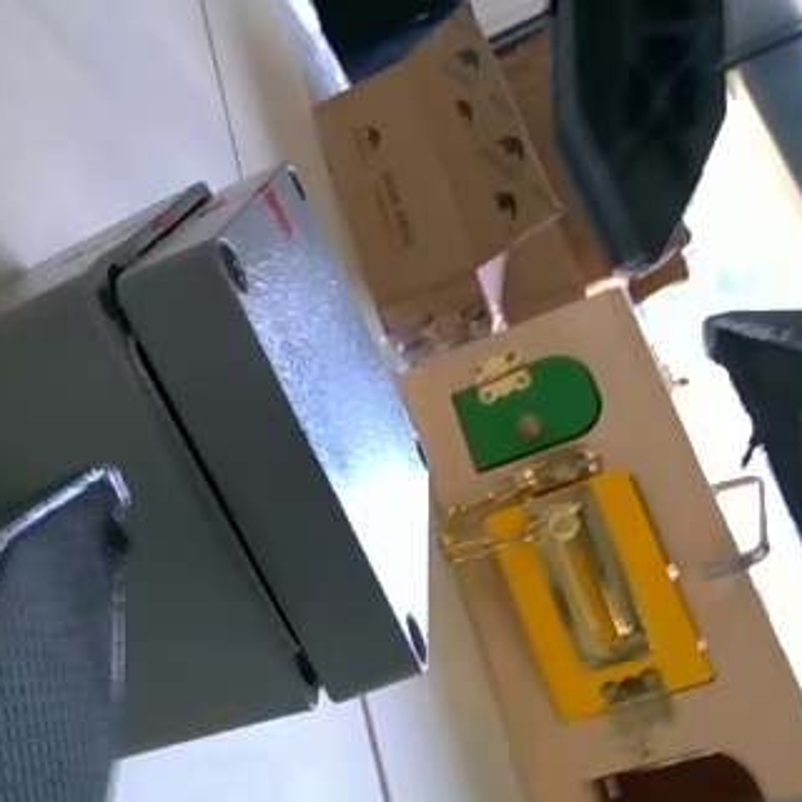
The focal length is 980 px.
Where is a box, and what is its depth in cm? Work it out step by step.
Position in the image: (437, 174)
Edge pixels: (347, 221), (532, 145)
Size in pixels = √((532 − 347)² + (221 − 145)²) = 200 px
True size ≈ 10.8 cm
Depth = focal length × true size ÷ size in pixels = 980 × 10.8 ÷ 200 = 52.9 cm
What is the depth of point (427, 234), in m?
0.527
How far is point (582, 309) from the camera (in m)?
0.454
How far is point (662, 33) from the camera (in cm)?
15.6
